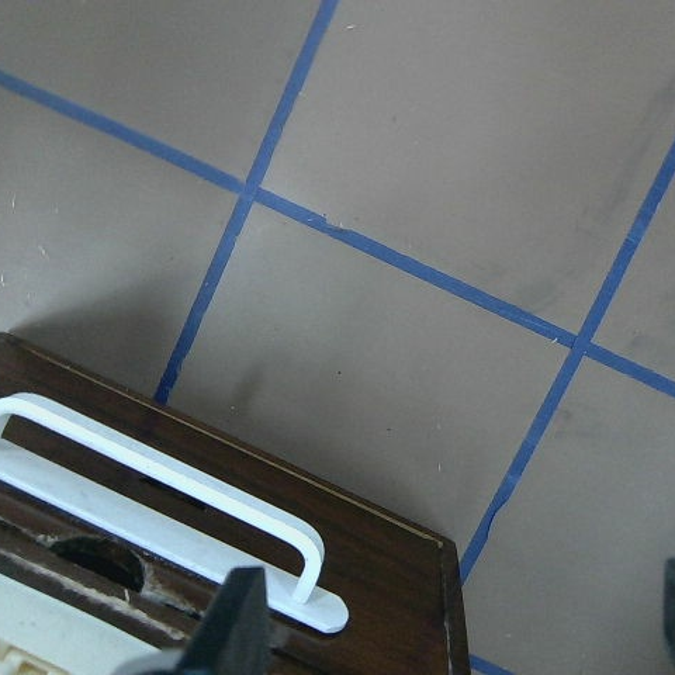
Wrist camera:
what's the side-to-side gap from the fingers to the white bar handle
In cm, please. No need to be exact. Answer: 14 centimetres to the left
7 centimetres forward along the gripper axis — would that still leave it short of the white bar handle? Return a boolean. Answer: True
